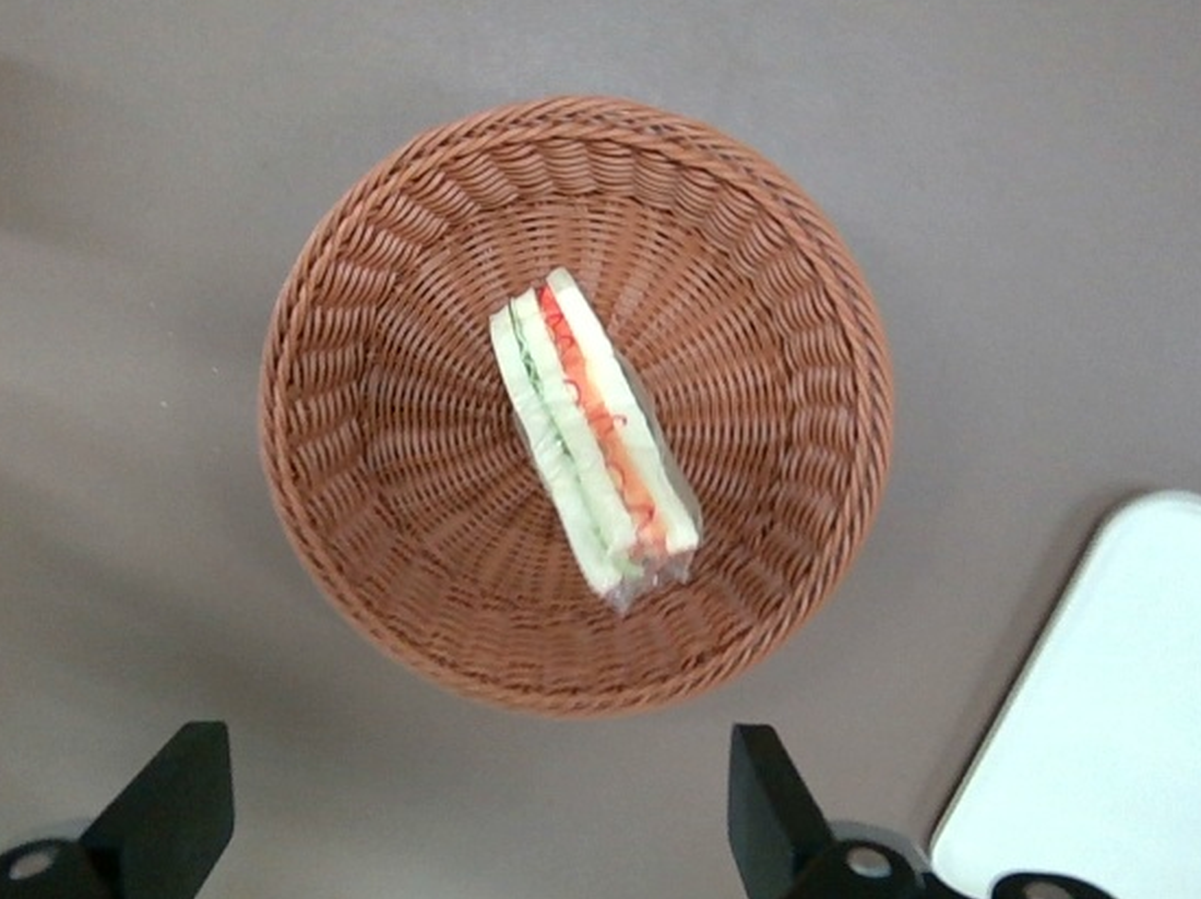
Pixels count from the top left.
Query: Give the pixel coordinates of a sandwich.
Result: column 595, row 439
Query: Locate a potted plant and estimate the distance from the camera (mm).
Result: not in this picture
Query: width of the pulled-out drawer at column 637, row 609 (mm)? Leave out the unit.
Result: not visible
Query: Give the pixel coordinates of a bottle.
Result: no bottle in this image
